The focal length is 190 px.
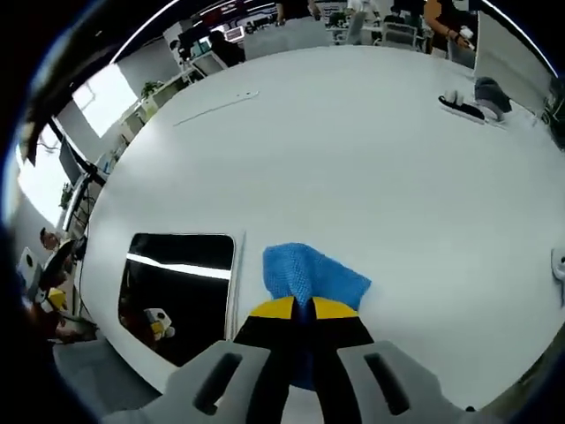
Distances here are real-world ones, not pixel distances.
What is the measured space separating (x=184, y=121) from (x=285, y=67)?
369mm

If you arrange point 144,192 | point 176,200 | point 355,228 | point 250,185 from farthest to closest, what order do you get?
point 144,192 > point 176,200 > point 250,185 > point 355,228

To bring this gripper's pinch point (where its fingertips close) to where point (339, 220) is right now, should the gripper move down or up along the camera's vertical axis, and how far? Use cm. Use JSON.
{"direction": "up", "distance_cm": 5.0}

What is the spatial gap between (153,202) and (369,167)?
34.2 cm

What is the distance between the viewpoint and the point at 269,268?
0.12 m

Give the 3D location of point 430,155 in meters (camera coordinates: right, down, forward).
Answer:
(0.178, -0.076, 0.181)

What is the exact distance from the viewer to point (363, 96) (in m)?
0.28

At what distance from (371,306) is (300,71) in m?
0.57

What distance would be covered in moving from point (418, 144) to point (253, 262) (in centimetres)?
24.8

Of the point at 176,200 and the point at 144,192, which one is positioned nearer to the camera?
the point at 176,200

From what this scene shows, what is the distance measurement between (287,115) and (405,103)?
22.1cm

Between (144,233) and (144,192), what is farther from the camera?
(144,192)

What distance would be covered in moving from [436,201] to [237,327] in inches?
8.91

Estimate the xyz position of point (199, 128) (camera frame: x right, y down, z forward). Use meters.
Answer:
(-0.216, -0.200, 0.361)

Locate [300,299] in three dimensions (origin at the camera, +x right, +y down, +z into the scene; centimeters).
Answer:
(0.5, 5.0, 10.1)

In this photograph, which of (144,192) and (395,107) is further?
(144,192)

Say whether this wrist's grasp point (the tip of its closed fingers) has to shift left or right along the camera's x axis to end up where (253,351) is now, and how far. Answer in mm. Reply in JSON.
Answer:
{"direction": "left", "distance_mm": 25}

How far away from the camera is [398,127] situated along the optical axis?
217 mm

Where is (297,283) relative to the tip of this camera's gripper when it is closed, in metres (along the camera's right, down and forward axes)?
(-0.008, -0.013, -0.020)

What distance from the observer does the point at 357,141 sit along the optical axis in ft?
0.71

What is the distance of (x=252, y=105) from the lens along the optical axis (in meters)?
0.34

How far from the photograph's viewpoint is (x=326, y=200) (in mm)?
181

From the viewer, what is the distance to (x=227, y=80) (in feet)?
1.87

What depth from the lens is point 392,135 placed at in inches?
8.27

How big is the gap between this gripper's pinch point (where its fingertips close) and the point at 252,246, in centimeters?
7.2

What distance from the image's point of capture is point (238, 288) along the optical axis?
6.06 inches

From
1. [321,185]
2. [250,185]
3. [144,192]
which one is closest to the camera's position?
[321,185]
